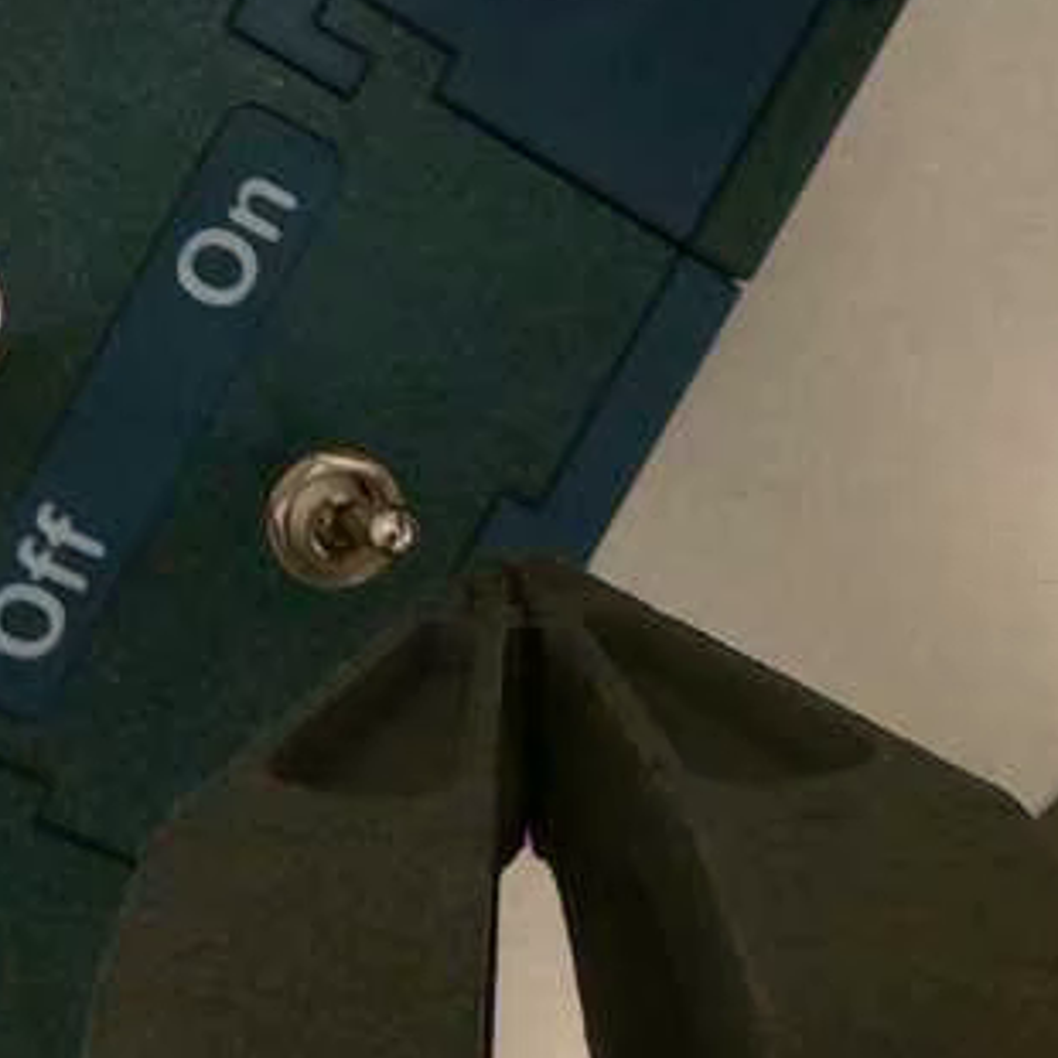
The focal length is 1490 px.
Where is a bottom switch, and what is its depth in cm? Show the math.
Location: (342, 527)
Edges: (270, 552), (398, 488)
Size in the image = √((398 − 270)² + (552 − 488)²) = 143 px
Real size ≈ 1.7 cm
Depth = focal length × real size ÷ size in the image = 1490 × 1.7 ÷ 143 = 17.7 cm
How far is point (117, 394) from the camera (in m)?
0.171
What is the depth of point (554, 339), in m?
0.183
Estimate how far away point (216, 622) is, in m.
0.179
